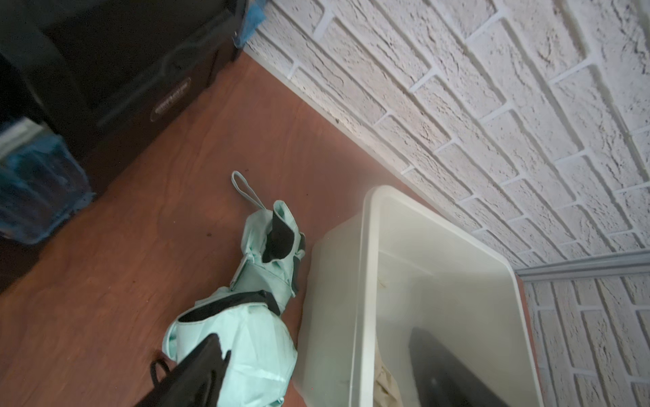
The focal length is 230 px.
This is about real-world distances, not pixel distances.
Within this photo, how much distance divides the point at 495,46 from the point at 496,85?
0.059 meters

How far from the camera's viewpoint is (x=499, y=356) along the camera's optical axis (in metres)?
0.309

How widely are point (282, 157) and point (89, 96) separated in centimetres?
23.1

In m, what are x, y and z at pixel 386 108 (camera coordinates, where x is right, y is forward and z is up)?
(0.126, 0.433, 0.181)

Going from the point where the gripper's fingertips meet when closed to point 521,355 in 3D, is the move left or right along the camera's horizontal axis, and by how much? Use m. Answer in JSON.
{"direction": "right", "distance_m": 0.258}

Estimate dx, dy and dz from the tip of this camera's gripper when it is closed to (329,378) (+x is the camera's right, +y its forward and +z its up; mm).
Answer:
(8, 101, -86)

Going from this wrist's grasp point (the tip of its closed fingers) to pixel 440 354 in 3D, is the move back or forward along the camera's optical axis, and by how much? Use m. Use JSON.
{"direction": "back", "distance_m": 0.017}

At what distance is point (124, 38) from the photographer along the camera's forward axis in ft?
0.446

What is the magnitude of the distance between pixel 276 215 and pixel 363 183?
26.1 cm

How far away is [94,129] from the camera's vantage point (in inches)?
5.47

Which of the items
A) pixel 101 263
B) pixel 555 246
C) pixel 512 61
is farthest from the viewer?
pixel 555 246

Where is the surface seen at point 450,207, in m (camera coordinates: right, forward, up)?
(0.349, 0.610, 0.006)

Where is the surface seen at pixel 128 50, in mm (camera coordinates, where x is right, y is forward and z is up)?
(-120, 143, 94)

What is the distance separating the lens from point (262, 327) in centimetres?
18.4

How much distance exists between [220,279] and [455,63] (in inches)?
17.37

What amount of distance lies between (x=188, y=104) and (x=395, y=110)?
345 mm

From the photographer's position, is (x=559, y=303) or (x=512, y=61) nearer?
(x=512, y=61)

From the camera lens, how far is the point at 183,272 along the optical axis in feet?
0.782

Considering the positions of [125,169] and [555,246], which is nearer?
[125,169]

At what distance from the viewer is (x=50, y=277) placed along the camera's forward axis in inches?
7.39

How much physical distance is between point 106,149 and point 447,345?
0.477 m

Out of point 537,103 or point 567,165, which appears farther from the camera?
point 567,165

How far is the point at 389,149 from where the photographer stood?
0.503m

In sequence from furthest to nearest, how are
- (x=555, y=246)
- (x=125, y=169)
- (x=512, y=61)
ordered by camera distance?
(x=555, y=246) > (x=512, y=61) > (x=125, y=169)

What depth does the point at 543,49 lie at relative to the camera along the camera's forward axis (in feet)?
1.034

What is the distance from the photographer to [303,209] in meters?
0.343

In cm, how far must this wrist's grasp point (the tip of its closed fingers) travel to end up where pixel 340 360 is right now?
11.8
